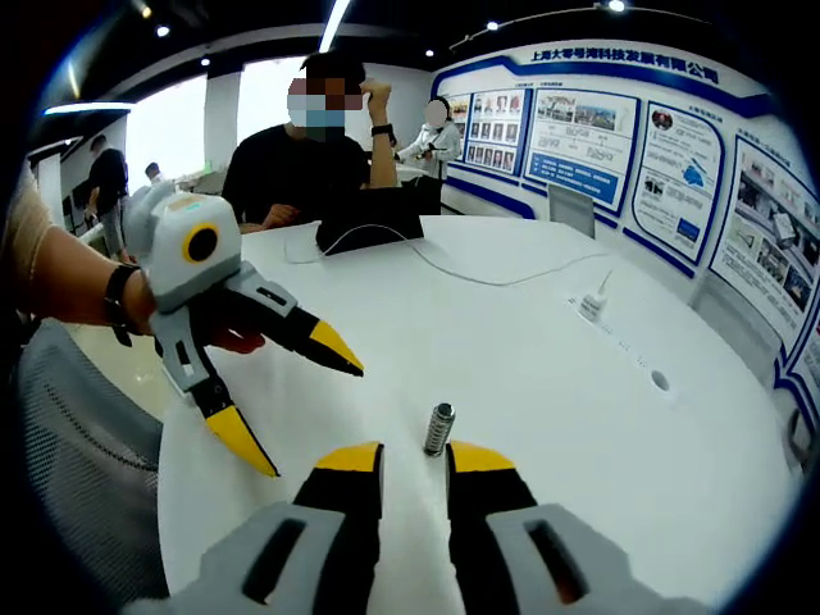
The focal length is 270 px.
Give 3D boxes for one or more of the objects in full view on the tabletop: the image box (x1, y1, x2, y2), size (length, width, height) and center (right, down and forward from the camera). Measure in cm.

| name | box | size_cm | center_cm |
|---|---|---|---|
| silver metal spring | [424, 404, 455, 456] | [1.5, 0.9, 5.7] | [2.0, 9.0, 17.7] |

